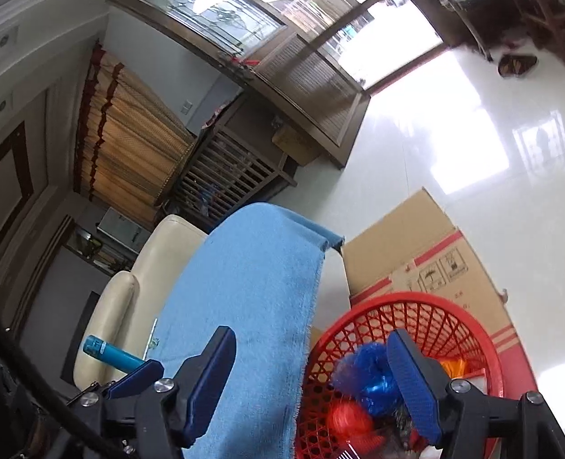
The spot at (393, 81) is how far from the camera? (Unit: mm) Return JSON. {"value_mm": 2034}
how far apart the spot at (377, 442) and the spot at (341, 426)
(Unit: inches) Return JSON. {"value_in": 1.9}
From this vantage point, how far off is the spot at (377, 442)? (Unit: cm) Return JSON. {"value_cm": 21.8}
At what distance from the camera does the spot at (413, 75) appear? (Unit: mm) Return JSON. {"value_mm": 1807}
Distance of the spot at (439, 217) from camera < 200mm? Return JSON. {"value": false}
